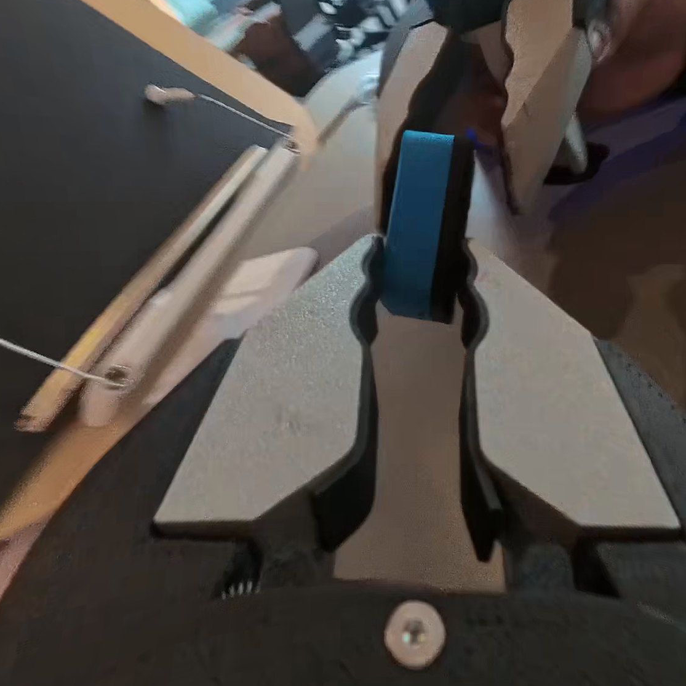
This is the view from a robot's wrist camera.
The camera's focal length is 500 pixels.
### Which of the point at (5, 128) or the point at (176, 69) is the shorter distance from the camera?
point at (5, 128)

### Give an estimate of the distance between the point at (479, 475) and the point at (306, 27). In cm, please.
300.8

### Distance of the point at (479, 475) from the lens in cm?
7.1

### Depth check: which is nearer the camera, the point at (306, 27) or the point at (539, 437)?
point at (539, 437)

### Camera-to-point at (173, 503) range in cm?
7.3

